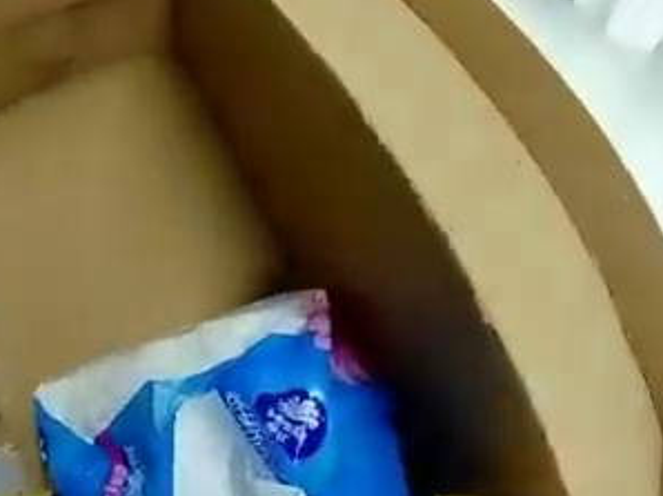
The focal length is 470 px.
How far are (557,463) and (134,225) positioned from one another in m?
0.16

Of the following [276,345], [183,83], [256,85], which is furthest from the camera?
[183,83]

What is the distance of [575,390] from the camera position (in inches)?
4.12

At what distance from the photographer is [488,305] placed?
3.62 inches

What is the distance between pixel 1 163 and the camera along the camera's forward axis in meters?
0.17

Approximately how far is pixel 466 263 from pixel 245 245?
4.02 inches

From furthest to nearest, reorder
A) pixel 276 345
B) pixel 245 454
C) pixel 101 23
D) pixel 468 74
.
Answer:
1. pixel 468 74
2. pixel 101 23
3. pixel 276 345
4. pixel 245 454

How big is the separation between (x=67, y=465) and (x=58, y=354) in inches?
2.05

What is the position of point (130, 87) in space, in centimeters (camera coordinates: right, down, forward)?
(-9.1, -7.8, 19.8)

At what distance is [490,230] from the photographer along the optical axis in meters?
0.12

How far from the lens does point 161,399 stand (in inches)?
4.07

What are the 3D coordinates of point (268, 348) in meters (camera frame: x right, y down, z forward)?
(-0.016, 0.026, 0.118)

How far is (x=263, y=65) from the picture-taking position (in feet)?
0.46

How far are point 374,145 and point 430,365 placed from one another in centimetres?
5.4

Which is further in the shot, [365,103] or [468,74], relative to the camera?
[468,74]

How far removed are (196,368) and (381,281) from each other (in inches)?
2.07

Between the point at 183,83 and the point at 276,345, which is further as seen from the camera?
the point at 183,83

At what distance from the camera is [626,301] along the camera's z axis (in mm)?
191

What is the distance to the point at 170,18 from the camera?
19.4 cm

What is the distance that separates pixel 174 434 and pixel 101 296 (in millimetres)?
78

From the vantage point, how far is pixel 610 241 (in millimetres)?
196

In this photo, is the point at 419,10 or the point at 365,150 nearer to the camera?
the point at 365,150

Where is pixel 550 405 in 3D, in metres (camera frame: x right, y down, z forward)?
(0.049, 0.032, 0.089)
